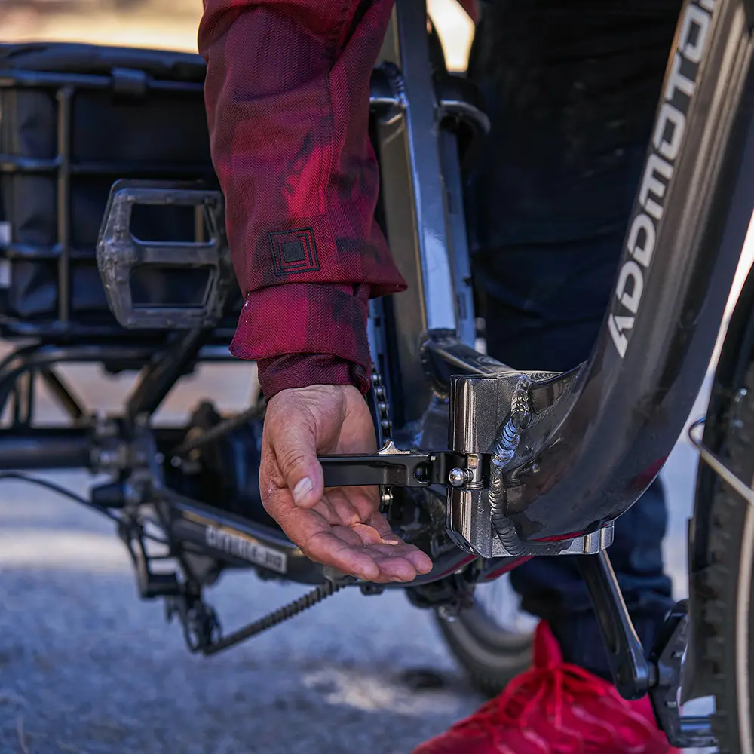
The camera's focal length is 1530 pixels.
Operator: Compute the depth of the metal latch lever in camera coordinates.
Robot: 0.862 m.
